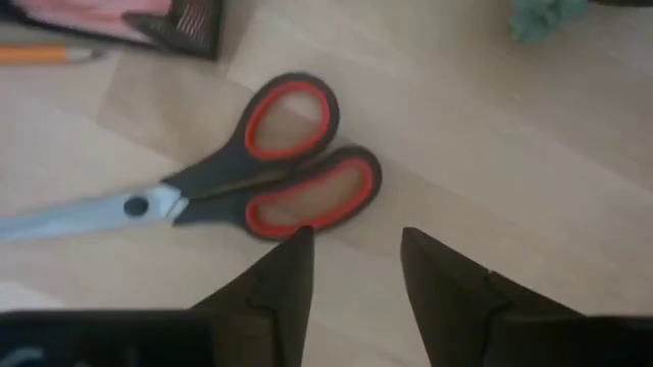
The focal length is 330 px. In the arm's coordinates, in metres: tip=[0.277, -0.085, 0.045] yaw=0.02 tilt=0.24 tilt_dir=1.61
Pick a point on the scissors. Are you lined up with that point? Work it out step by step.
Scissors: pixel (185, 200)
Going straight down, the gripper lands at: (348, 209)
Gap right in the picture ≈ -0.081 m
Gap up in the picture ≈ 0.004 m
Picture right, in the arm's axes = (cos(yaw), sin(yaw)) = (cos(0.02), sin(0.02)) = (1.000, 0.020)
Picture up, in the arm's axes = (-sin(yaw), cos(yaw)) = (-0.020, 1.000)
Move = gap right × picture right + gap up × picture up = -0.081 × (1.000, 0.020) + 0.004 × (-0.020, 1.000) = (-0.081, 0.002) m
Goal = tip + move = (0.277, -0.085) + (-0.081, 0.002) = (0.196, -0.083) m
Length of the move = √((-0.081)² + 0.002²) = 0.081 m
Lined up (within 0.02 m)? 0.081 ≥ 0.02, so no
